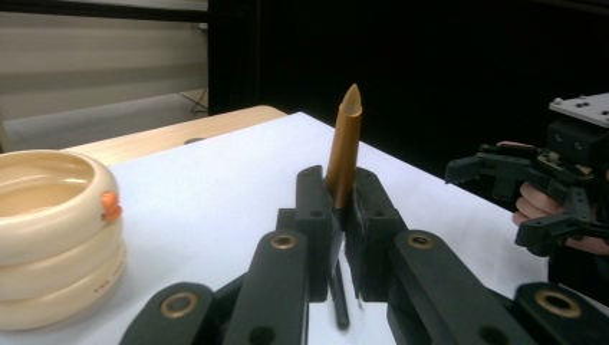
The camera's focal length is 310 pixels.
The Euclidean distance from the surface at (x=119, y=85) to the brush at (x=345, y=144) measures 1.700m.
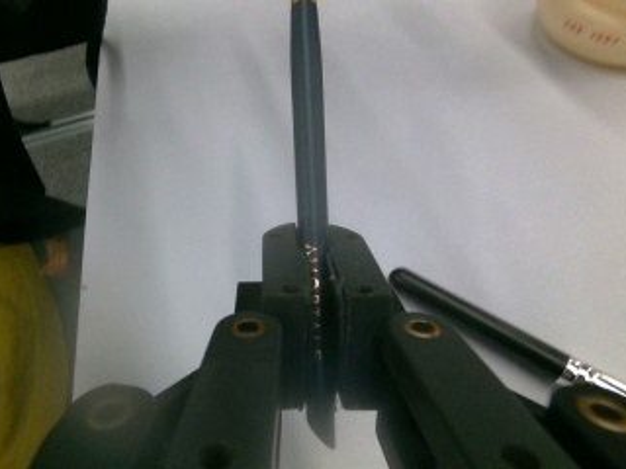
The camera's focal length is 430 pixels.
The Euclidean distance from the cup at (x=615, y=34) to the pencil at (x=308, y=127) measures 0.255m.
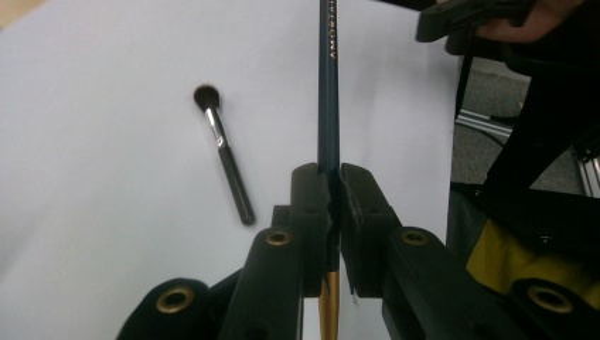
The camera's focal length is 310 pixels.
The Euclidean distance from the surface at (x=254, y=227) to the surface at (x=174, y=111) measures 0.144m.
